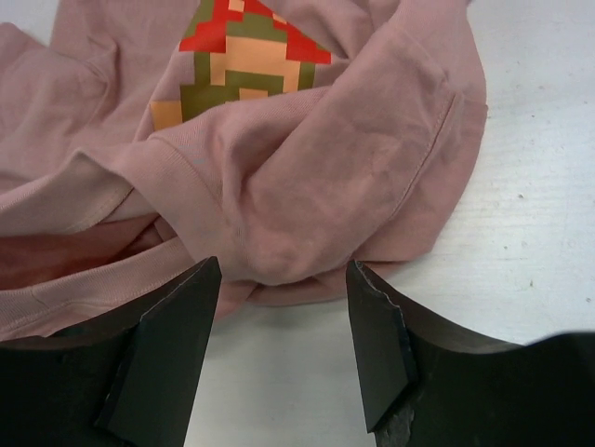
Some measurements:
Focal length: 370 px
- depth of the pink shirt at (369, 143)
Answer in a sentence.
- I'd say 15.9 cm.
